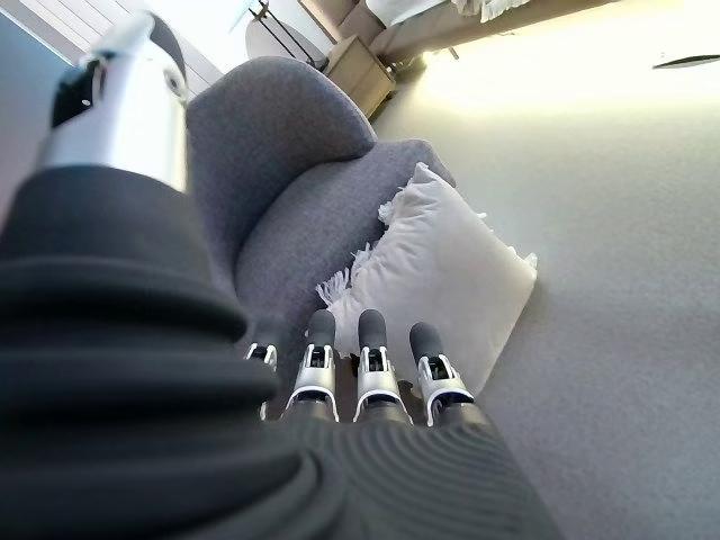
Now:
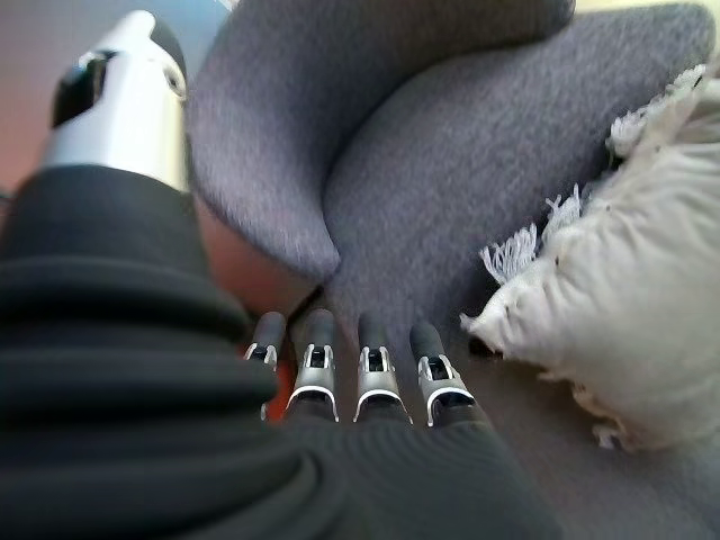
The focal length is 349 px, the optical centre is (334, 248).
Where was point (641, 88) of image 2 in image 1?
[391, 188]
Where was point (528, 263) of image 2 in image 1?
[342, 291]
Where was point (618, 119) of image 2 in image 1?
[382, 205]
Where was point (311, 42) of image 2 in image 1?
[220, 155]
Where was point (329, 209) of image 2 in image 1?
[237, 271]
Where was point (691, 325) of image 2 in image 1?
[415, 314]
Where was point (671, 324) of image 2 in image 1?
[403, 315]
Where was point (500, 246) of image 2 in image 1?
[327, 282]
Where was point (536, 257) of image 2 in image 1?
[347, 287]
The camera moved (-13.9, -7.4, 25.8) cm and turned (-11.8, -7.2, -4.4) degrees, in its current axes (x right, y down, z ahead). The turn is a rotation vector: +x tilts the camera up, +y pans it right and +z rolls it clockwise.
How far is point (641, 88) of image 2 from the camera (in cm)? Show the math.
In image 1: (391, 188)
Lens distortion: too large to triangulate
Estimated depth ~ 43.4 cm
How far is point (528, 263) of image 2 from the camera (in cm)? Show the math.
In image 1: (342, 291)
Lens distortion: small
Without the rotation = (342, 291) rotated by (11.8, 7.2, 4.4) degrees = (386, 221)
Shift in x = 386 - 528 = -142 px
Pixels from centre = 386 - 334 = 52 px
Depth = (focal length * move right - pixels from centre * move ahead) / shift = (349 * (-13.9) - 52 * 25.8) / (-142) = (-4851.1 - 1341.6) / (-142) = -6192.7 / (-142) = 43.6 cm
